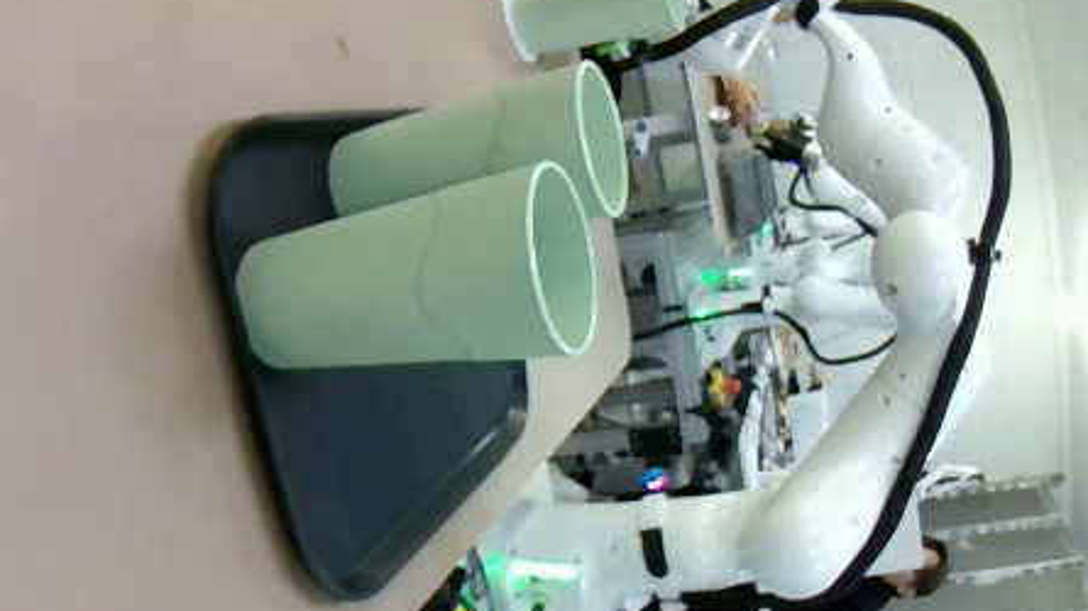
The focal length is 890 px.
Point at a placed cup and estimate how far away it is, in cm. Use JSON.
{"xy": [558, 116], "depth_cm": 43.6}
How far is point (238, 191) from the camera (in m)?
0.42
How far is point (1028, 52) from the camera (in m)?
4.48
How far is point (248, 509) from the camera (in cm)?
40.6
